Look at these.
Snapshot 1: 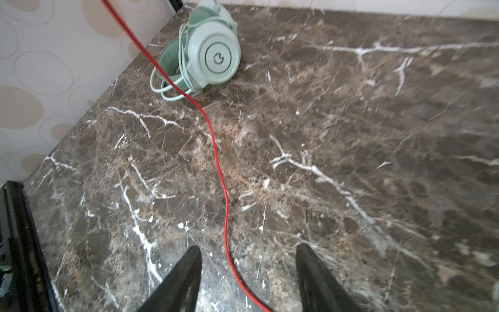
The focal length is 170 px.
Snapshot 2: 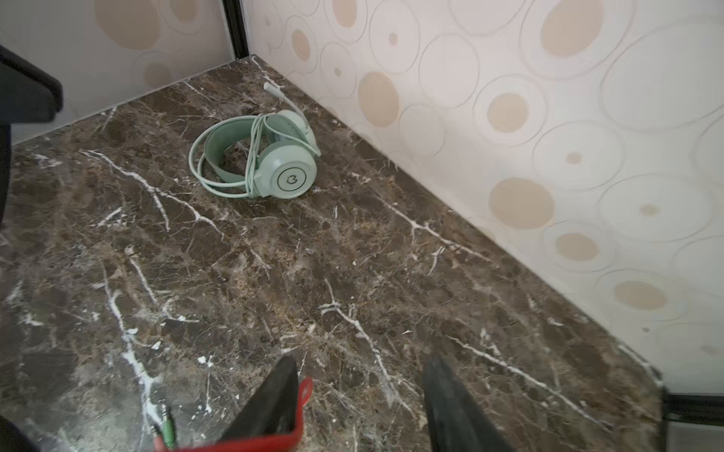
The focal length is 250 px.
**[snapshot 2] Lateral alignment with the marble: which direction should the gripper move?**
Left.

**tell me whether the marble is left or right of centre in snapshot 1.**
Right.

